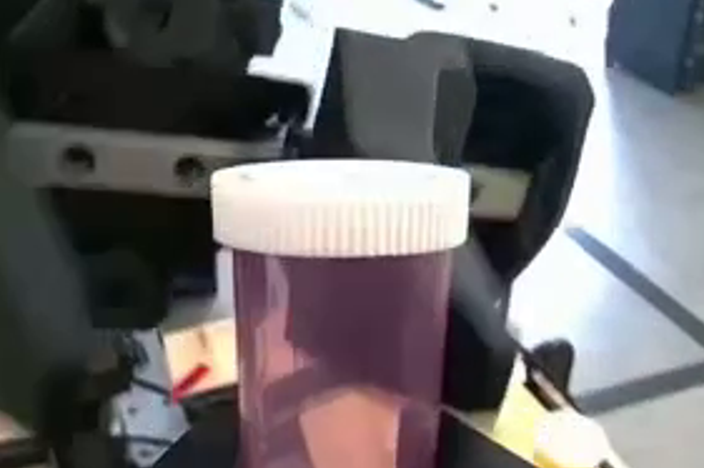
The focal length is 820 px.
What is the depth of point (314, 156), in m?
0.132
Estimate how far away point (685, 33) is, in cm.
322.5
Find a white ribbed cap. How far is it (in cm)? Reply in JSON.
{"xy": [309, 208], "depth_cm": 7.4}
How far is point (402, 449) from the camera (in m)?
0.086
